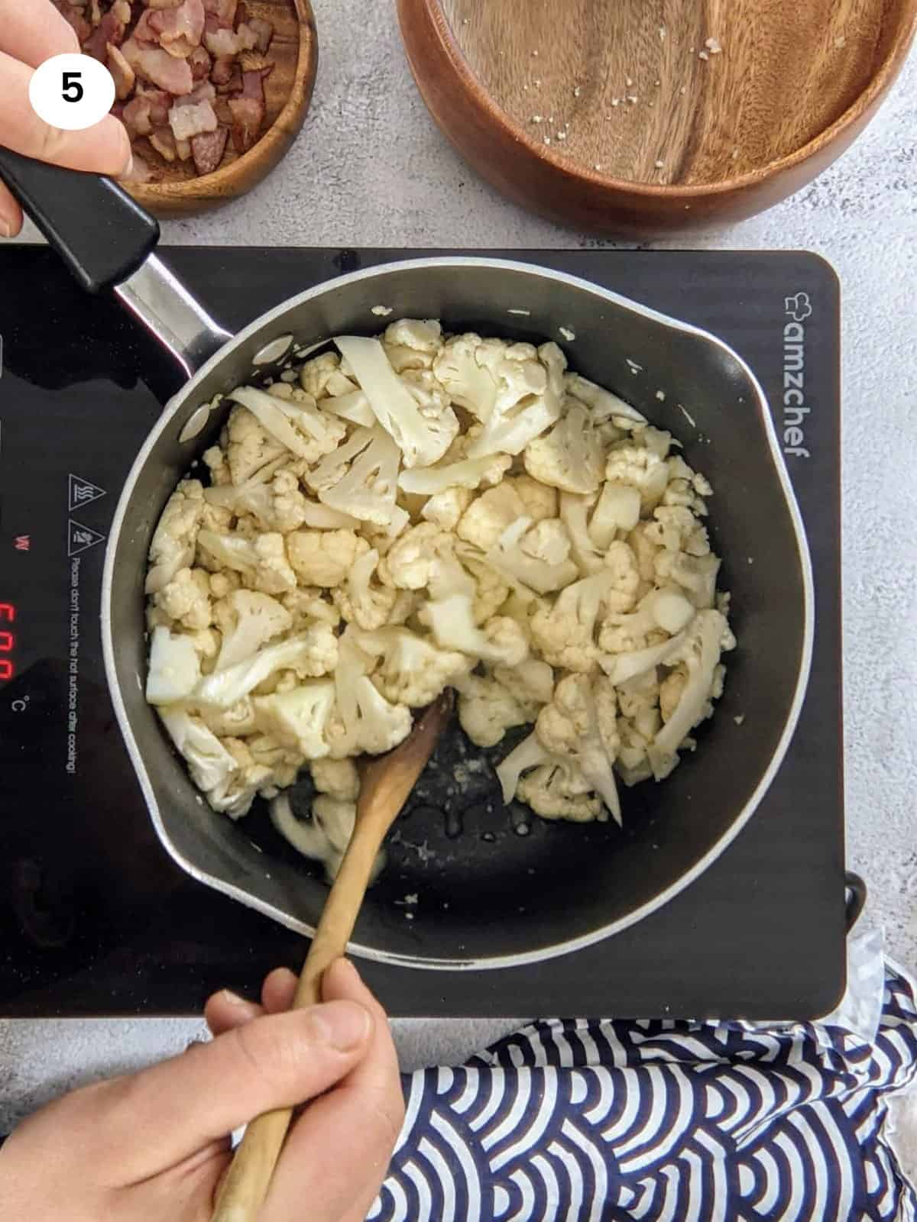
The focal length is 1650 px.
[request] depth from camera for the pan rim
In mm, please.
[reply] 432
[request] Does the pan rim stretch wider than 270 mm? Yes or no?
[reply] No.
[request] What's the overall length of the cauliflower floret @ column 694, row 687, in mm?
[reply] 50
